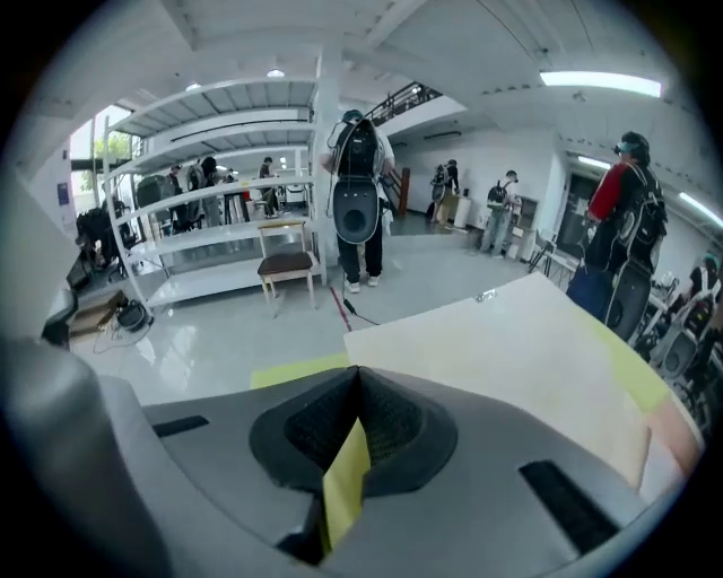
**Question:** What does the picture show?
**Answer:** A fisheye view over a grey gripper shows a pale board on a yellow-green surface, with white shelves, a wooden chair and several people wearing backpacks in a bright indoor space.

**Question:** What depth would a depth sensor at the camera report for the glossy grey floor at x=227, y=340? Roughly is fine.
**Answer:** 1.0 m.

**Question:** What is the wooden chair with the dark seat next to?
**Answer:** It is next to the white metal shelves.

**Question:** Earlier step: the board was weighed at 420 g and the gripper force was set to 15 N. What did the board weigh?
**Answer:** 420 g

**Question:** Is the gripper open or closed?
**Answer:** The gripper looks closed, with its tips meeting.

